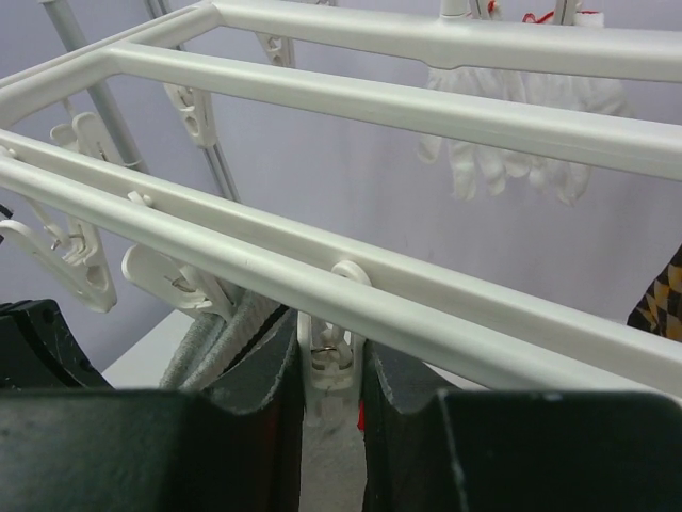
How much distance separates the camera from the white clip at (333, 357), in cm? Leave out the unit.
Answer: 12.0
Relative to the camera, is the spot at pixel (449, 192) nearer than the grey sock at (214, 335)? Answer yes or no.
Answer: No
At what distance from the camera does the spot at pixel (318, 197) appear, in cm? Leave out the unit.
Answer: 84.8
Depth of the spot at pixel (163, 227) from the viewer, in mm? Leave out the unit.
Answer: 113
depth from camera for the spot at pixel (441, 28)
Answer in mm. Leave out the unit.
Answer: 210
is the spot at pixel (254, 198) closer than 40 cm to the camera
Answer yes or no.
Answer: No
